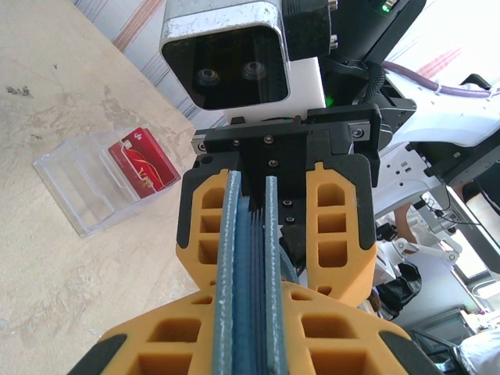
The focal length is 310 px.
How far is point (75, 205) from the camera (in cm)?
35.9
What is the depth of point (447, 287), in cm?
279.1
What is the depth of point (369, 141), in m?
0.153
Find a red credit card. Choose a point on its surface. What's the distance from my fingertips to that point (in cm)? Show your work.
Where the fingertips would meet: at (249, 296), depth ≈ 9.4 cm
Red credit card: at (137, 154), depth ≈ 40.8 cm
Ahead = object depth - fingertip depth = 40.8 - 9.4 = 31.4 cm
Right of the fingertips ≈ -14.7 cm
Down from the fingertips ≈ -7.6 cm
Distance = √(ahead² + right² + down²) = √(31.4² + (-14.7)² + (-7.6)²) = 35.5 cm
